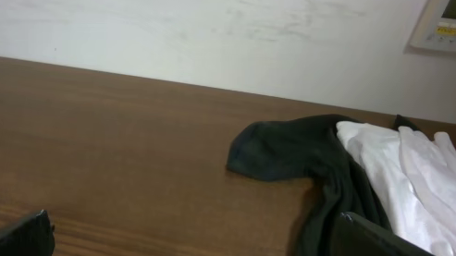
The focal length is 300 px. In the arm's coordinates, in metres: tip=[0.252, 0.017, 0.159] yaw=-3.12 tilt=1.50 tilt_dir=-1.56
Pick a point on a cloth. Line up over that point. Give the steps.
Cloth: pixel (434, 197)
Going straight down, the gripper lands: below the picture
Offset right in the picture ~ 0.274 m
Offset up in the picture ~ 0.173 m
Picture right, in the arm's axes = (cos(yaw), sin(yaw)) = (cos(-3.12), sin(-3.12)) = (-1.000, -0.022)
Picture up, in the arm's axes = (-sin(yaw), cos(yaw)) = (0.022, -1.000)
Move = offset right * picture right + offset up * picture up = 0.274 * (-1.000, -0.022) + 0.173 * (0.022, -1.000) = (-0.270, -0.179) m
Target = tip + move = (0.252, 0.017) + (-0.270, -0.179) = (-0.018, -0.162) m
Length of the move = sqrt((-0.270)**2 + (-0.179)**2) = 0.324 m
Lined up already (within 0.02 m)? 0.324 >= 0.02, so no
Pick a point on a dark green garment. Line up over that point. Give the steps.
Dark green garment: pixel (292, 149)
Going straight down, the gripper lands: below the picture
Offset right in the picture ~ 0.158 m
Offset up in the picture ~ 0.287 m
Picture right, in the arm's axes = (cos(yaw), sin(yaw)) = (cos(-3.12), sin(-3.12)) = (-1.000, -0.022)
Picture up, in the arm's axes = (-sin(yaw), cos(yaw)) = (0.022, -1.000)
Move = offset right * picture right + offset up * picture up = 0.158 * (-1.000, -0.022) + 0.287 * (0.022, -1.000) = (-0.152, -0.290) m
Target = tip + move = (0.252, 0.017) + (-0.152, -0.290) = (0.100, -0.273) m
Length of the move = sqrt((-0.152)**2 + (-0.290)**2) = 0.327 m
Lined up already (within 0.02 m)? 0.327 >= 0.02, so no
